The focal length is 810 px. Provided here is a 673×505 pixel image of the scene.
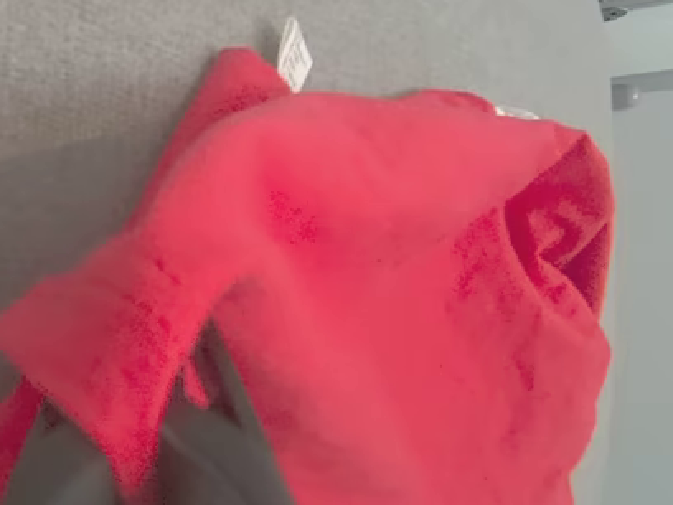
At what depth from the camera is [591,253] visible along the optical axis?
348mm

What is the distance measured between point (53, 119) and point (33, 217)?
0.079 feet

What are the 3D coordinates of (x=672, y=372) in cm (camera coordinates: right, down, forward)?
(43.8, 15.7, 122.3)

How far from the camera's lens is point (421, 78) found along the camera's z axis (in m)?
0.371

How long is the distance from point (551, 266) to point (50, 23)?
0.223 meters

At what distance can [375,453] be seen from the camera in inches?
10.19

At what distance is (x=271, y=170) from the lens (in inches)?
7.28

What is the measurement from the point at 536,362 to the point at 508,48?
0.228 meters

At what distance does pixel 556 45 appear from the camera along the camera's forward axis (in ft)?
2.003

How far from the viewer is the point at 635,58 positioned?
4.241 feet

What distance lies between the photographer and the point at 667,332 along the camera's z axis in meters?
1.231

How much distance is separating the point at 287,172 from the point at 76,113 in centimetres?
5.4

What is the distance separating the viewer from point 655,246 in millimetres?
1248

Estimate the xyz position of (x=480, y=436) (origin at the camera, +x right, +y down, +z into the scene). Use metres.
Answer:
(0.052, 0.069, 0.331)

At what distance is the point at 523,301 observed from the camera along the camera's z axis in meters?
0.321

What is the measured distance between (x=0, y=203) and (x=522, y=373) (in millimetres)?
222

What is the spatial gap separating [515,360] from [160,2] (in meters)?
0.192

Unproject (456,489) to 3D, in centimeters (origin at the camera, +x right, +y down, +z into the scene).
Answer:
(4.2, 8.7, 32.6)
